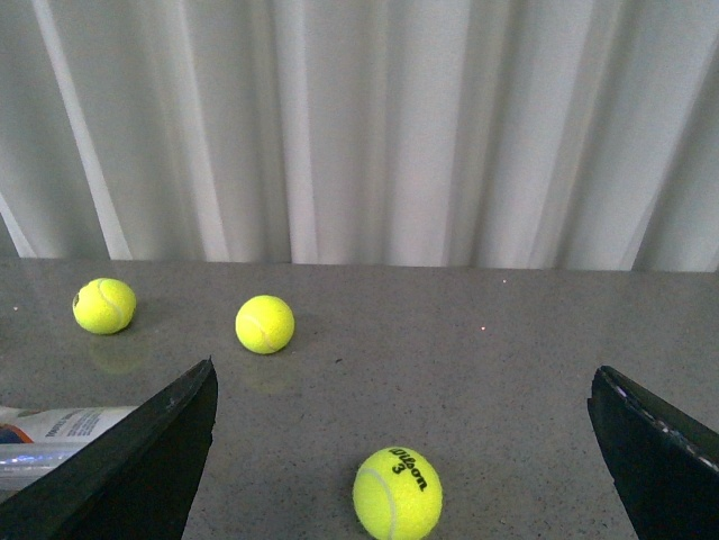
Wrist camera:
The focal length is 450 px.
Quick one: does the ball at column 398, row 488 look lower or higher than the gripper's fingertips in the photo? lower
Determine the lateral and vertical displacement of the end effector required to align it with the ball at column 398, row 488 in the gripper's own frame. right: 0.02 meters, down: 0.21 meters
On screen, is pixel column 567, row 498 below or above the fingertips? below
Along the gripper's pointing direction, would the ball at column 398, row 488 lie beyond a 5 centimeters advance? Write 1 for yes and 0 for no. 1
